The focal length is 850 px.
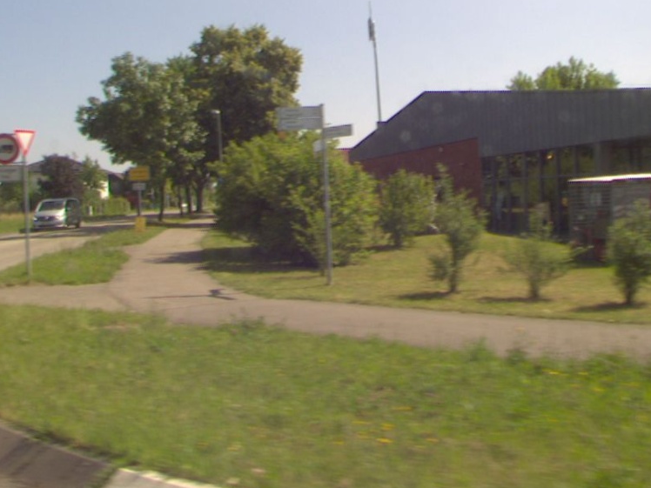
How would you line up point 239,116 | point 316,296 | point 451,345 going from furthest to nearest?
point 239,116
point 316,296
point 451,345

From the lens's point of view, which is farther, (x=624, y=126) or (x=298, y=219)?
(x=624, y=126)

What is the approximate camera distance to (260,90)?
159ft

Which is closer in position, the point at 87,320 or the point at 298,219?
the point at 87,320

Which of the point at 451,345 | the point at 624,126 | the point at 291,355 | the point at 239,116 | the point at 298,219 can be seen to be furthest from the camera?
the point at 239,116

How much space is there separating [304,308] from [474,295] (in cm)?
300

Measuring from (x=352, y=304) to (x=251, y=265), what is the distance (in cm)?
768

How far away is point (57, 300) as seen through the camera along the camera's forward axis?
1407 cm

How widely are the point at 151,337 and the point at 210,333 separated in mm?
678

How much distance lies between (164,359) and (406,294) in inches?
285

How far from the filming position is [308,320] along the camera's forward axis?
11.5 metres

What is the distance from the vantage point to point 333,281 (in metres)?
16.0

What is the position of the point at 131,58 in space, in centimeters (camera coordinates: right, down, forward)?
(-994, -918, 4365)

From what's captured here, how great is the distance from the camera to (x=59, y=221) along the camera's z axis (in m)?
50.9

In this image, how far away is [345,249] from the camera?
20.5 meters

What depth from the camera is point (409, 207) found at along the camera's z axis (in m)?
24.0

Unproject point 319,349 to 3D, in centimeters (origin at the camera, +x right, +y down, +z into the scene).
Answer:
(-6, 100, 853)

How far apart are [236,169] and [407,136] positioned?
99.8 ft

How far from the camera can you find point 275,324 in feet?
34.0

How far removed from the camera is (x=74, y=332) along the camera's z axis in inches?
365

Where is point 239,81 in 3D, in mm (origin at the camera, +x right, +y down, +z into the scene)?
(-4969, -9076, 49143)

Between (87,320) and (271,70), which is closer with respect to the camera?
(87,320)

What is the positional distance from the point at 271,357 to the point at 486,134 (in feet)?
113
